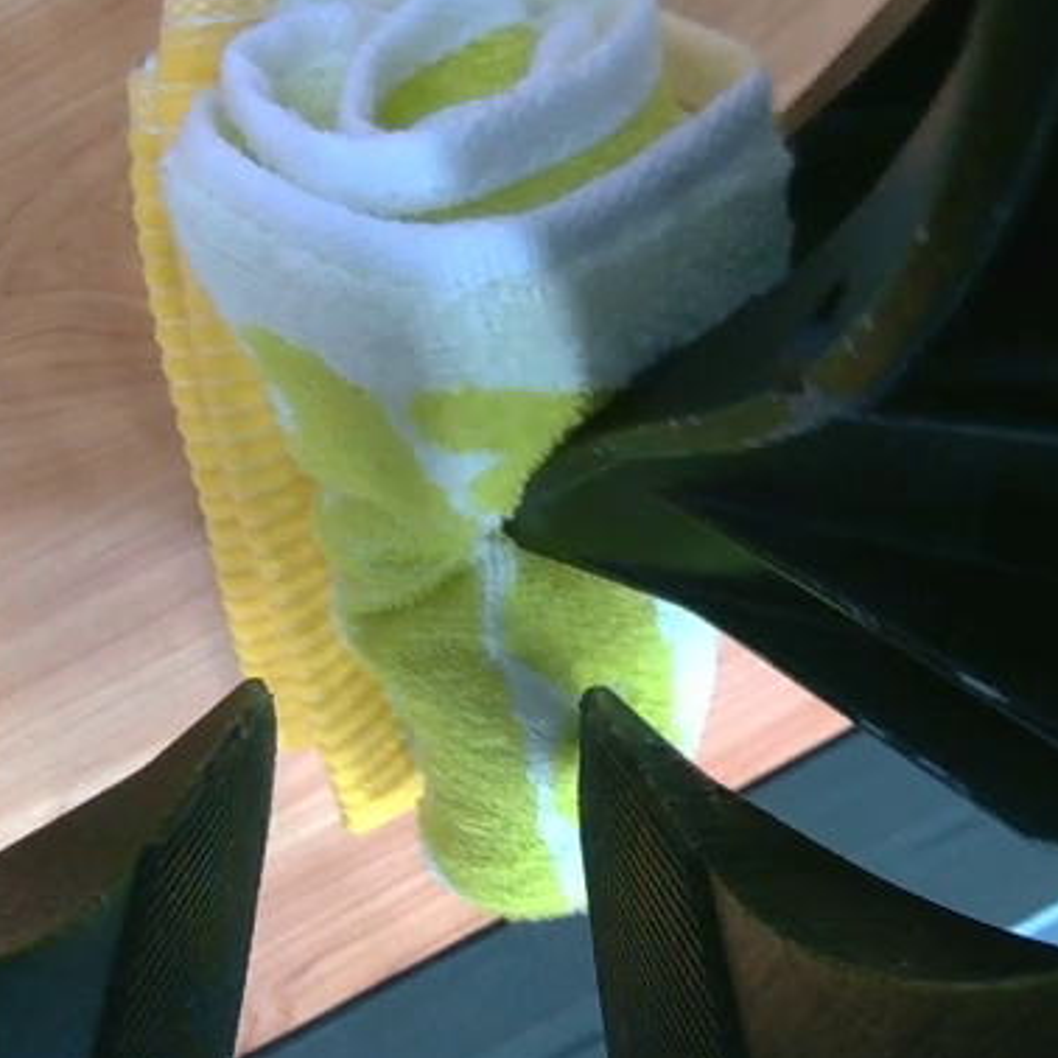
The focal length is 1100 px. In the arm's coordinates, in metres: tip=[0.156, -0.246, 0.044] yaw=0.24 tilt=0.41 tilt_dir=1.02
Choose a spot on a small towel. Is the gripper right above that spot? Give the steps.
Small towel: pixel (454, 183)
Where the gripper would land: (425, 718)
Offset right in the picture ≈ -0.003 m
Offset up in the picture ≈ 0.076 m
Picture right, in the arm's axes = (cos(yaw), sin(yaw)) = (cos(0.24), sin(0.24)) = (0.971, 0.238)
Picture up, in the arm's axes = (-sin(yaw), cos(yaw)) = (-0.238, 0.971)
Move = offset right * picture right + offset up * picture up = -0.003 * (0.971, 0.238) + 0.076 * (-0.238, 0.971) = (-0.021, 0.073) m
New position = tip + move = (0.156, -0.246) + (-0.021, 0.073) = (0.135, -0.173) m
Distance to move = sqrt((-0.021)^2 + 0.073^2) = 0.076 m
Lined up (within 0.02 m)? 0.076 >= 0.02, so no
